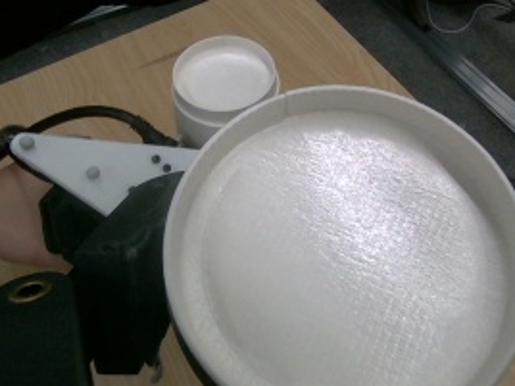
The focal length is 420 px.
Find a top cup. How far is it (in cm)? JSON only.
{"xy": [223, 75], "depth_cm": 24.0}
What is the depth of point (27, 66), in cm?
118.6
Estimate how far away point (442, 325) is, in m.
0.073
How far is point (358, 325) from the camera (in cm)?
7.3
